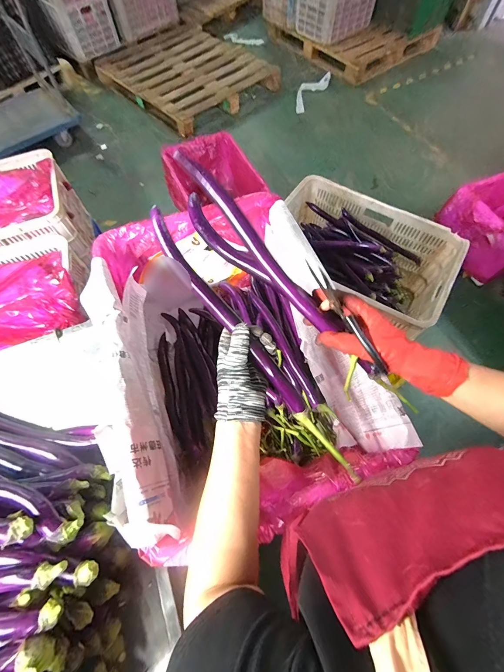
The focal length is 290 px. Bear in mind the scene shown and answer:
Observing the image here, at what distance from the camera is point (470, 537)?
0.19 meters

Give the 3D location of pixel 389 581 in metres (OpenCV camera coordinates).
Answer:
(0.092, 0.164, 0.193)

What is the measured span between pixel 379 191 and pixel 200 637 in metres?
2.16

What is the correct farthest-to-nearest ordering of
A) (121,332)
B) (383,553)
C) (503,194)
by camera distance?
(503,194) → (121,332) → (383,553)

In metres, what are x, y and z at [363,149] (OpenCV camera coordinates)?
(0.763, -1.279, 1.998)

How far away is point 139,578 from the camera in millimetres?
458

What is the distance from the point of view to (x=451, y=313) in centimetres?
166.2

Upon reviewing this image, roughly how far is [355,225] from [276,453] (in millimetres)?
838

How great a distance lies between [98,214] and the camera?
6.389 feet

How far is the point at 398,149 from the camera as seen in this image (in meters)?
2.00

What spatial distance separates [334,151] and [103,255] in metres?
1.95

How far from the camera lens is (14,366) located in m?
0.58

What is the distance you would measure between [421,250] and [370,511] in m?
1.02

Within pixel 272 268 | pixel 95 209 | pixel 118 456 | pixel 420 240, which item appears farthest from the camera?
pixel 95 209

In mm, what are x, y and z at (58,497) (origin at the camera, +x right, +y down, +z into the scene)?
(-271, 227, 401)

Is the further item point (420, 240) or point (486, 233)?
point (486, 233)

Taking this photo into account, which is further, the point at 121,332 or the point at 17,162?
the point at 17,162

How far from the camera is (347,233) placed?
1.02m

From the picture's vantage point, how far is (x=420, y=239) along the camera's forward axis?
99.2 centimetres

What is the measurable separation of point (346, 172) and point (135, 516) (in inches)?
83.94

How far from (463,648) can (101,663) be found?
0.46 metres

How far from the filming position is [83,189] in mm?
2005

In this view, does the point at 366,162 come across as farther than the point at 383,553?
Yes
